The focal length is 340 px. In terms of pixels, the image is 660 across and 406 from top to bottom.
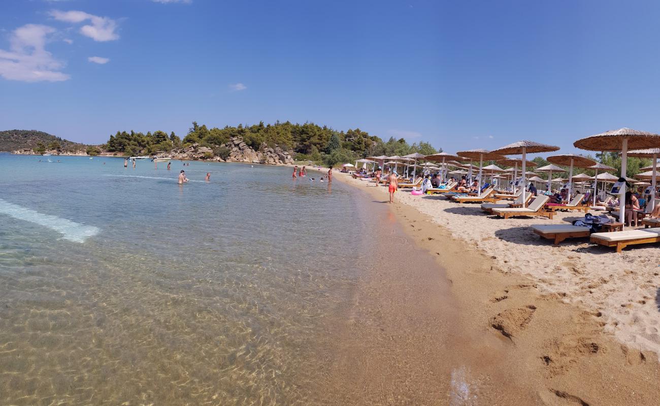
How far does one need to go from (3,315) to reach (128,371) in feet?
7.30

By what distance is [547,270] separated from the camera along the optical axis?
560cm

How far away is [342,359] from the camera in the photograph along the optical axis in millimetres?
3408

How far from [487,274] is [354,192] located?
15.4m

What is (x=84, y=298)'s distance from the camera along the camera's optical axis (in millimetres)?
4566

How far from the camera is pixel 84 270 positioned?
18.3ft

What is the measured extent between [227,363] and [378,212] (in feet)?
33.3

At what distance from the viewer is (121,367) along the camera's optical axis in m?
3.21

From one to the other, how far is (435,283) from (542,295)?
1469 millimetres

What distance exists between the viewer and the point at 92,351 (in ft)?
11.3

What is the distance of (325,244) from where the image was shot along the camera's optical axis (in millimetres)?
7762

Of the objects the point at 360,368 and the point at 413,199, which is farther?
the point at 413,199

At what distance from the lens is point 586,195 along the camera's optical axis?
1437cm

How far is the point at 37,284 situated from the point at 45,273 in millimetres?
492

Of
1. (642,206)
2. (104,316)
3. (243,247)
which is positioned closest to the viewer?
(104,316)

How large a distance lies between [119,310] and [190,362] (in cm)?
158

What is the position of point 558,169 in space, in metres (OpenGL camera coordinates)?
(11.33, 1.65, -16.94)

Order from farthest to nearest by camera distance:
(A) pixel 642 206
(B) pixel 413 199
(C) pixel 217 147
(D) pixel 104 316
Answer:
1. (C) pixel 217 147
2. (B) pixel 413 199
3. (A) pixel 642 206
4. (D) pixel 104 316

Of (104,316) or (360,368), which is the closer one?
(360,368)

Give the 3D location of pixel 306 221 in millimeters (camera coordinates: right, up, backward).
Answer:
(-712, -571, -10516)

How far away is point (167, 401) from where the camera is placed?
2.80 m

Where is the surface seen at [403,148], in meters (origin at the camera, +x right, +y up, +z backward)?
(11.87, 8.69, -54.81)

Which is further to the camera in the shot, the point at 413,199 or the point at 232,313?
the point at 413,199
